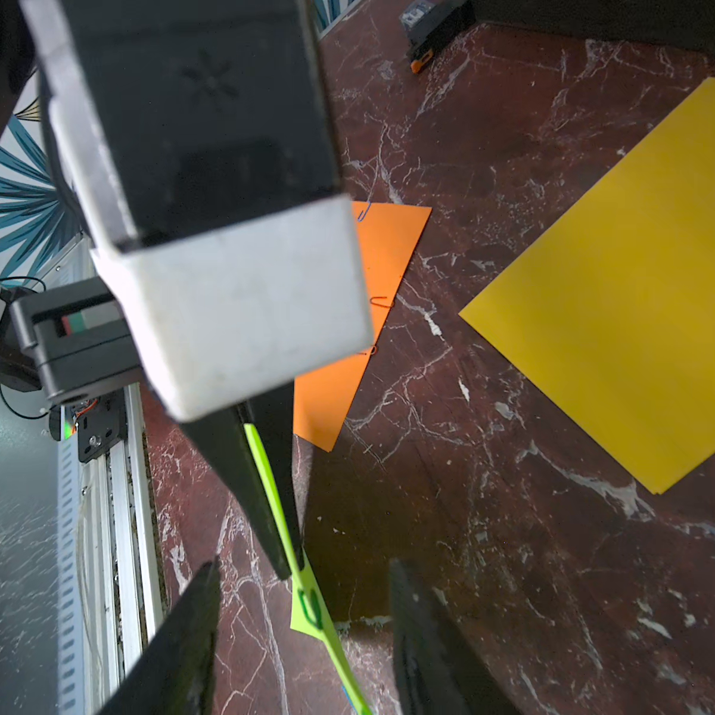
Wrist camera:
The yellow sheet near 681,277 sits 27.9 cm from the gripper's fingertips.
